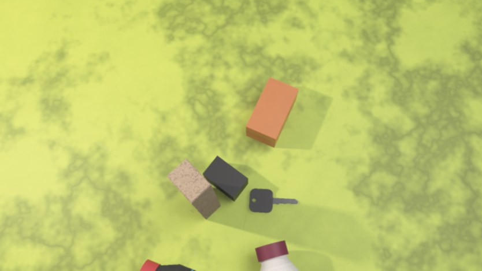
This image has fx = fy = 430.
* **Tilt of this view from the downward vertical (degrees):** 18°
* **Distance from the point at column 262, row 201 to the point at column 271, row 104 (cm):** 10.3 cm
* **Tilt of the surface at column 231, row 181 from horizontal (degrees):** 0°
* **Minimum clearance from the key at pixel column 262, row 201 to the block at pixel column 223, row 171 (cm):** 0.7 cm
